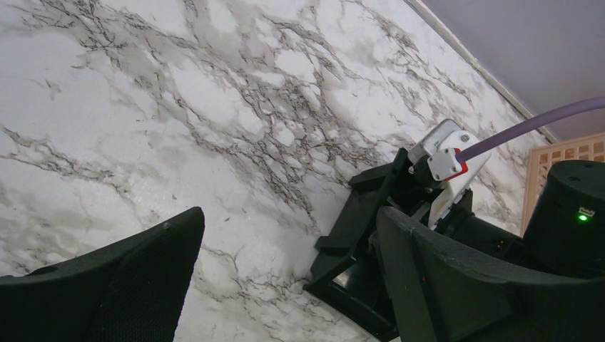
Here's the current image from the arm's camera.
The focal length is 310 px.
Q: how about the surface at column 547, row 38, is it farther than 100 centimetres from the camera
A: no
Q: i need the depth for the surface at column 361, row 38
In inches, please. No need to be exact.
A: The depth is 18 inches.
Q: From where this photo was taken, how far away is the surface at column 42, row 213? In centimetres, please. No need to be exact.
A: I'd say 25 centimetres.
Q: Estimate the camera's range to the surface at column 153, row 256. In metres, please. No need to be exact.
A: Estimated at 0.10 metres.
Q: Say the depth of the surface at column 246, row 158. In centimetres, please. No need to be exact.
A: Around 34 centimetres.
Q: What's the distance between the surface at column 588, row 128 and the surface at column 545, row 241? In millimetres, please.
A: Straight line: 644 millimetres.
